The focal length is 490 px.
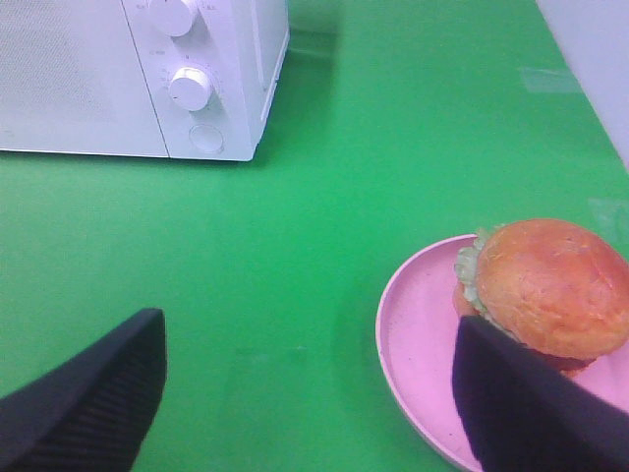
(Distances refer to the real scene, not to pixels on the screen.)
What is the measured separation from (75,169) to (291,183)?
0.236 metres

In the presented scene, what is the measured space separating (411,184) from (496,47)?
12.26 inches

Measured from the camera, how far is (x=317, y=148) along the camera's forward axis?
0.551m

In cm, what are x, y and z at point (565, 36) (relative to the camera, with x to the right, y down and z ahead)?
(34.5, -24.9, 68.4)

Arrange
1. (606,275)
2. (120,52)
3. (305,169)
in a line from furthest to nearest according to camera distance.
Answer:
(305,169), (120,52), (606,275)

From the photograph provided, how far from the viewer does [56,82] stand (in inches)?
18.38

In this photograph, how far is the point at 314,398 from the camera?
361 millimetres

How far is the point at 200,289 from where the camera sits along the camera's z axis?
42.6 cm

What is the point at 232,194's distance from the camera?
0.505 metres

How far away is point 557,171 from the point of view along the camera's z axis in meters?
0.520

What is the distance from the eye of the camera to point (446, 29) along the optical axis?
727mm

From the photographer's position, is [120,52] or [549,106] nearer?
[120,52]

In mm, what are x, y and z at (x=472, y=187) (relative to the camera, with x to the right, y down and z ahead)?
(161, -31, 506)

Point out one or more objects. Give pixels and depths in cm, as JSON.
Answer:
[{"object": "shallow pink round plate", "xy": [418, 343], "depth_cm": 38.2}]

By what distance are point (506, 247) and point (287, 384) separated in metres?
0.186

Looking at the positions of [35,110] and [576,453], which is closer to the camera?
[576,453]

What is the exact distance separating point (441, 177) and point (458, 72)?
0.208 meters

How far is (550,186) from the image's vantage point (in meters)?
0.506
